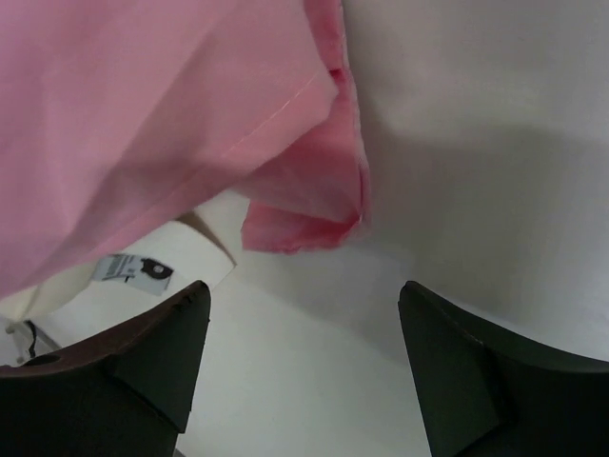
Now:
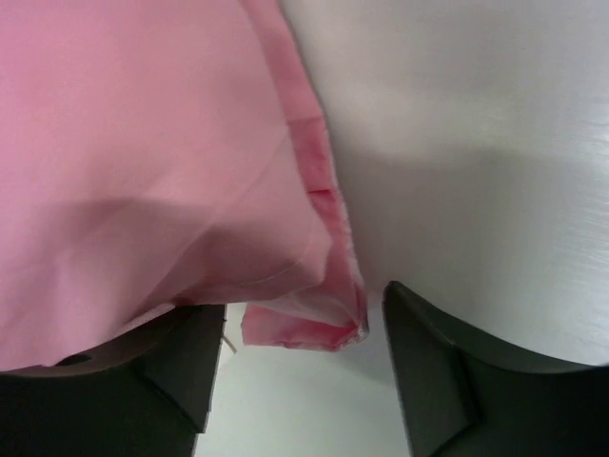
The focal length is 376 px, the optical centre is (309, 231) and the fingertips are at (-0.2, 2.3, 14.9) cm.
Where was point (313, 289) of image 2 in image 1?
[316, 169]
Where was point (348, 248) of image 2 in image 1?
[356, 128]
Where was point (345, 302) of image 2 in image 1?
[349, 186]
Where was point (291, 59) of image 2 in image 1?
out of view
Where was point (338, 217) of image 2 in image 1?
[347, 97]
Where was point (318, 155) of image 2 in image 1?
[331, 32]
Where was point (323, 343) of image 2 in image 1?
[322, 244]
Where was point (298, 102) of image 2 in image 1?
out of view
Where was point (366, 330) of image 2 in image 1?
[368, 226]
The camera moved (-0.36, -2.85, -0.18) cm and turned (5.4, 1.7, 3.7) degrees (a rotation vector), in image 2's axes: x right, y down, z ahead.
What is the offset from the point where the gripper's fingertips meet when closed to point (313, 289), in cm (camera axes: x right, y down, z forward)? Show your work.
Match in image 1: (316, 169)
Lens distortion: small
Corrected for the turn = (316, 169) rotated by (-5.4, -1.7, -3.7) degrees = (302, 205)
Disparity in y = 205 - 289 = -84 px
Pixels from centre = 205 - 231 = -26 px
Depth = (focal length * move down - pixels from centre * move ahead) / disparity = (376 * (-2.85) - (-26) * (-0.18)) / (-84) = (-1071.6 - 4.68) / (-84) = -1076.28 / (-84) = 12.8 cm
Right of the camera = (x - centre x) * depth / focal length = (313 - 309) * 12.8 / 376 = 0.1 cm
Down from the camera = (y - centre y) * depth / focal length = (289 - 231) * 12.8 / 376 = 2.0 cm
From the fingertips = (right, down, depth) - fingertips = (0.1, 2.0, 12.8) - (-0.2, 2.3, 14.9) = (0.3, -0.3, -2.1) cm
Between the fingers? no
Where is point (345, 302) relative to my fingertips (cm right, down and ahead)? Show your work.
Match in image 1: (349, 186)
Lens distortion: small
Corrected for the turn = (349, 186) rotated by (-5.4, -1.7, -3.7) degrees = (336, 220)
Disparity in y = 220 - 302 = -82 px
Pixels from centre = 220 - 231 = -11 px
Depth = (focal length * move down - pixels from centre * move ahead) / disparity = (376 * (-2.85) - (-11) * (-0.18)) / (-82) = (-1071.6 - 1.98) / (-82) = -1073.58 / (-82) = 13.1 cm
Right of the camera = (x - centre x) * depth / focal length = (345 - 309) * 13.1 / 376 = 1.3 cm
Down from the camera = (y - centre y) * depth / focal length = (302 - 231) * 13.1 / 376 = 2.5 cm
From the fingertips = (right, down, depth) - fingertips = (1.3, 2.5, 13.1) - (-0.2, 2.3, 14.9) = (1.5, 0.2, -1.8) cm
Between the fingers? maybe
